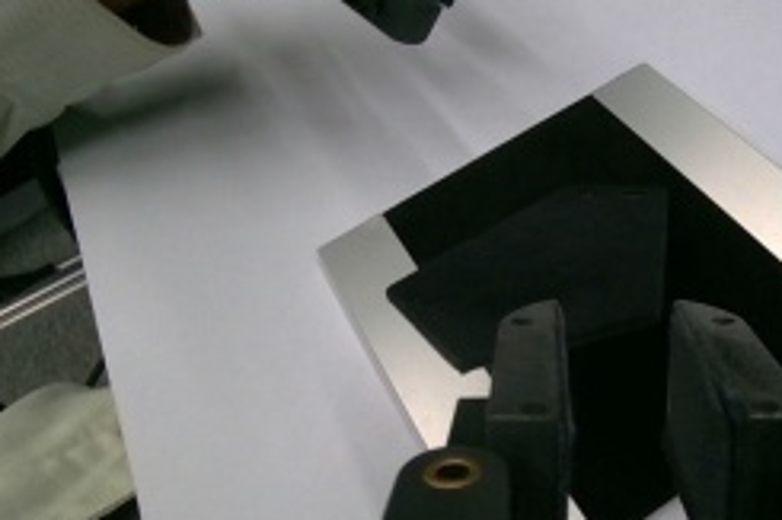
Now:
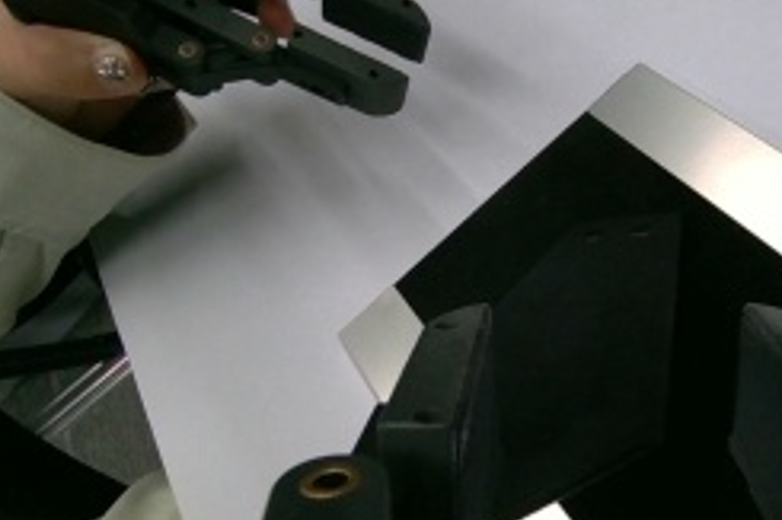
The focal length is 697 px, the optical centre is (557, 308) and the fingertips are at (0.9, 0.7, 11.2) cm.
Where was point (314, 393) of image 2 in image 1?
[282, 302]
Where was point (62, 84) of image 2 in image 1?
out of view
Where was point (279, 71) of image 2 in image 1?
out of view
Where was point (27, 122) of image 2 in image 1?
out of view
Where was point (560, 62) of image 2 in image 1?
[570, 50]
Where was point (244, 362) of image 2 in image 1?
[210, 264]
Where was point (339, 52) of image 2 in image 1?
out of view
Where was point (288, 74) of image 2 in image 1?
out of view
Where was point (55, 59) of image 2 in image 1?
out of view
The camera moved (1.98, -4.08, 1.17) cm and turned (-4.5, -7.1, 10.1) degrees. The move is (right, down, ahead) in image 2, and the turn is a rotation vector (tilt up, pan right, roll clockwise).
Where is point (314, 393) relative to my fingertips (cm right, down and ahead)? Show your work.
Match in image 1: (282, 302)
Lens distortion: small
Without the rotation = (282, 302) rotated by (4.5, 7.1, -10.1) degrees = (375, 288)
Shift in y = 288 - 393 = -105 px
Pixels from centre = 288 - 308 = -20 px
Depth = (focal length * move down - pixels from centre * move ahead) / shift = (697 * (-4.08) - (-20) * 1.17) / (-105) = (-2843.76 - (-23.4)) / (-105) = -2820.36 / (-105) = 26.9 cm
Right of the camera = (x - centre x) * depth / focal length = (314 - 557) * 26.9 / 697 = -9.4 cm
Down from the camera = (y - centre y) * depth / focal length = (393 - 308) * 26.9 / 697 = 3.3 cm
Offset = (right, down, depth) - fingertips = (-9.4, 3.3, 26.9) - (0.9, 0.7, 11.2) = (-10.3, 2.6, 15.7) cm
Would closing now pinch that exact spot? no
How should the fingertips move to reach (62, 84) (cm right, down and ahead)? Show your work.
Match in image 1: out of view, so can't triangulate
Depth ≈ 24.3 cm
Right of the camera ≈ -17.5 cm
Down from the camera ≈ -7.9 cm
Offset = (right, down, depth) - fingertips = (-17.5, -7.9, 24.3) - (0.9, 0.7, 11.2) = (-18.4, -8.6, 13.1) cm
Would closing now pinch that exact spot? no
